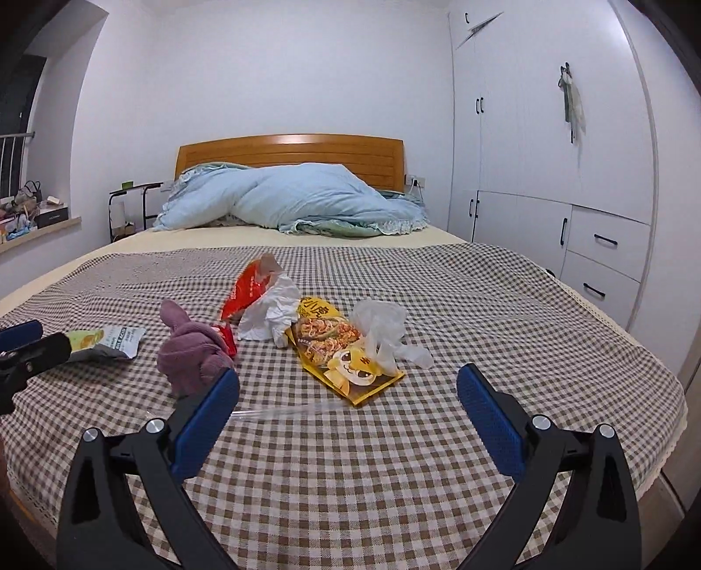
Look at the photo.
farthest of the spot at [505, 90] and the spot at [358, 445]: spot at [505, 90]
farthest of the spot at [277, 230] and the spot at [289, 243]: spot at [277, 230]
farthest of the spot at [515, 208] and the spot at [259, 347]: spot at [515, 208]
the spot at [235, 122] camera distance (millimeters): 1672
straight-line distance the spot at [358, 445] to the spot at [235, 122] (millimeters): 2237
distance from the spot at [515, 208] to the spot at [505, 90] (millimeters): 763
